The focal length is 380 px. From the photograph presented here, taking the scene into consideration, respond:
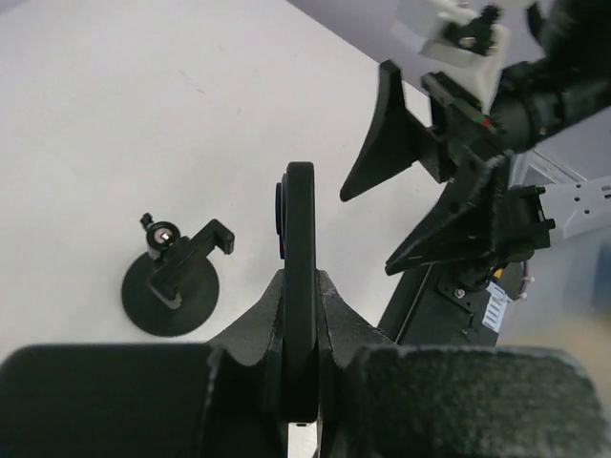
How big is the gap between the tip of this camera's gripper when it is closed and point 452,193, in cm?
14.3

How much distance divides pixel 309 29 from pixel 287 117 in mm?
225

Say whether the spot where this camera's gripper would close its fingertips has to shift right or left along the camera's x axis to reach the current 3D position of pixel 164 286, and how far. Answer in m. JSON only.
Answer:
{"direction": "left", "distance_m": 0.104}

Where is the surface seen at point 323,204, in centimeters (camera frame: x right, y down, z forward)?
(2.3, -4.5, 55.9)

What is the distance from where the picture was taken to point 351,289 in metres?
0.518

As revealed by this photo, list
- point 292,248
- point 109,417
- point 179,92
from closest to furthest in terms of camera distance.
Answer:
point 109,417 → point 292,248 → point 179,92

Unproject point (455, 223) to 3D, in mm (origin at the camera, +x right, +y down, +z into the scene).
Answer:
(102, -8, 259)

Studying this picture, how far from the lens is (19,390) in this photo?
0.032 m

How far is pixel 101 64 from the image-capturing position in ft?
1.809

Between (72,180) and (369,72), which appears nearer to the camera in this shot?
(72,180)

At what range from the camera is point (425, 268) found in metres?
0.565

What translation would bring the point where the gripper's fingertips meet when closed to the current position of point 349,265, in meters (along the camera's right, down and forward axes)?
(0.061, 0.026, 0.382)

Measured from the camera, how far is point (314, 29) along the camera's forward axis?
70.7cm

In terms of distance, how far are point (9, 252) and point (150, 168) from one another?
188 millimetres

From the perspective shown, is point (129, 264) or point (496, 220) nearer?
point (496, 220)

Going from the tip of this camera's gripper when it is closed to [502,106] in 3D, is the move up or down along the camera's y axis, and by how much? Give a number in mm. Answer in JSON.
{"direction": "up", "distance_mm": 104}

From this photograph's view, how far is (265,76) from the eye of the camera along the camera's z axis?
0.627 metres

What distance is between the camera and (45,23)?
1.814 ft

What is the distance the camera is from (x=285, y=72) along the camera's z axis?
0.643 metres

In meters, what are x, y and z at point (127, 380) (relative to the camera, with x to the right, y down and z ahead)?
(-0.016, 0.013, 0.033)

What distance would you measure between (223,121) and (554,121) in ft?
1.452

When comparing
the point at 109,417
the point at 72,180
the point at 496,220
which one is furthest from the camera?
the point at 72,180

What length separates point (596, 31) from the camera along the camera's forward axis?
0.693ft

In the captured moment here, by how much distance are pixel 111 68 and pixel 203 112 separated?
0.491 ft

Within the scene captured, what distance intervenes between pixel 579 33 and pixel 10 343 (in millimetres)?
553

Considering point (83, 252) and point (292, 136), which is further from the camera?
point (292, 136)

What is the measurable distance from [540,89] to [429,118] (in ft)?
1.517
